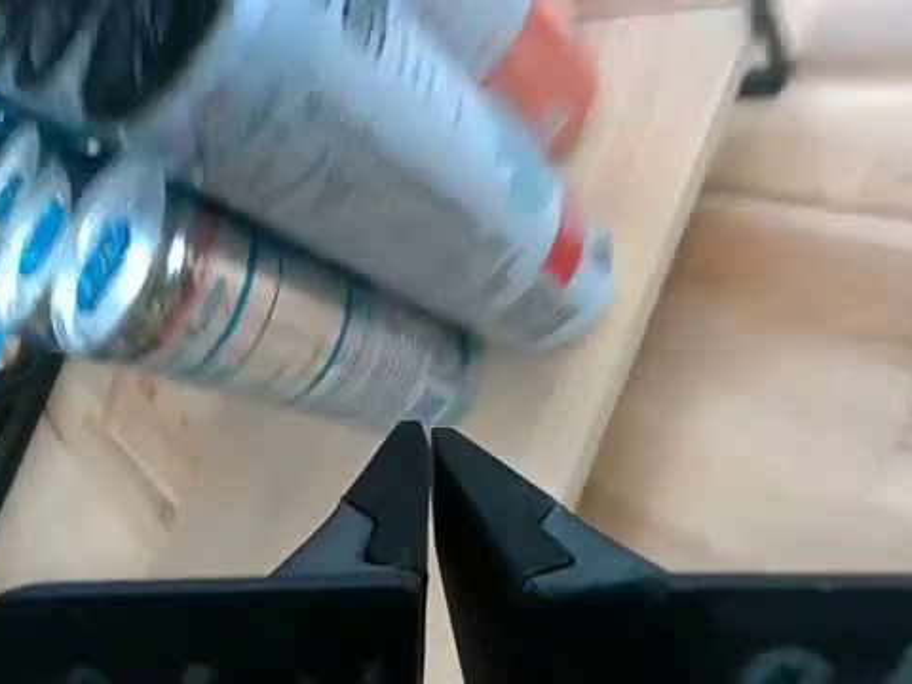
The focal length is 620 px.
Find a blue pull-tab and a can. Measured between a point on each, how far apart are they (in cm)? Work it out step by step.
Blue pull-tab: at (107, 257), depth: about 14.8 cm
Can: at (187, 297), depth: about 14.4 cm
Gap in the image plane: about 2.3 cm
Depth gap = 14.8 - 14.4 = 0.4 cm
Distance = sqrt(gap in the image plane^2 + depth gap^2) = sqrt(2.3^2 + 0.4^2) = 2.3 cm
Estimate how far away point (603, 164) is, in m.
0.223
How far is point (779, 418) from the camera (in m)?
0.204
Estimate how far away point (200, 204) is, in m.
0.144
